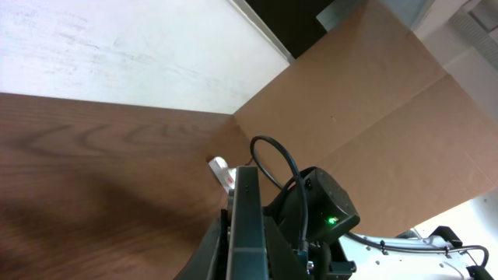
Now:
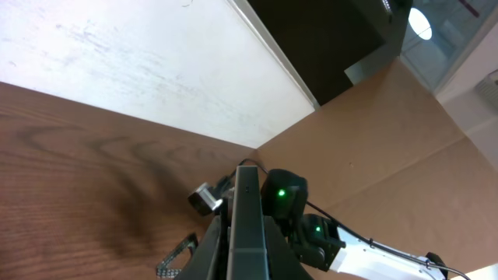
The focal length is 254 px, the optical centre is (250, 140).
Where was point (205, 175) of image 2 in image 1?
[177, 154]
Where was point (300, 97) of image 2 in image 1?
[271, 52]
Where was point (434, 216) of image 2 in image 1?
[418, 159]
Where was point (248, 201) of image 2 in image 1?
on the gripper
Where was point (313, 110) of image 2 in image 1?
[287, 64]
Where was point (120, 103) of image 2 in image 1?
[50, 86]
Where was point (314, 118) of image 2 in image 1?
[290, 73]
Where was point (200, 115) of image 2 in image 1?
[159, 87]
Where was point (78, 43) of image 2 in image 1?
out of view
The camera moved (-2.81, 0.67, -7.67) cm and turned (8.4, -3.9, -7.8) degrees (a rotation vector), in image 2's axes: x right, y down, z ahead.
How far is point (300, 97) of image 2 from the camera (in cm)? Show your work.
Same point in image 1: (271, 52)
Lens distortion: small
Without the rotation = (271, 52) rotated by (-8.4, 3.9, 7.8) degrees = (296, 96)
Shift in x = 296 − 300 = -4 px, too small to triangulate
Depth ≈ 101.9 cm
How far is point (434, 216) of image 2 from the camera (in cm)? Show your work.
Same point in image 1: (418, 159)
Lens distortion: small
Without the rotation = (418, 159) rotated by (-8.4, 3.9, 7.8) degrees = (442, 225)
Shift in y = 225 − 216 = 9 px, too small to triangulate
Depth ≈ 93.7 cm
